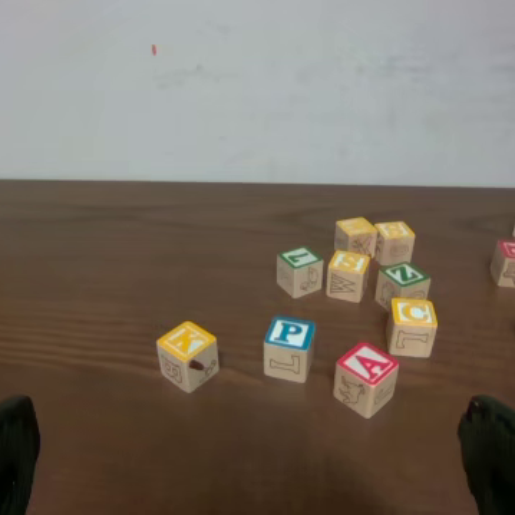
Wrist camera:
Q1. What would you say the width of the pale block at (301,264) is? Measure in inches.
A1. I'd say 1.5 in.

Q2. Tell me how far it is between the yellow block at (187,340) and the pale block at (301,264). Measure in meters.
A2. ~0.125 m

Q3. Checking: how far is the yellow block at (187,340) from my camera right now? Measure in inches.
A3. About 12.3 in from the camera.

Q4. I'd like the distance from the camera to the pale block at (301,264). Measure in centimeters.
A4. Roughly 39.0 cm.

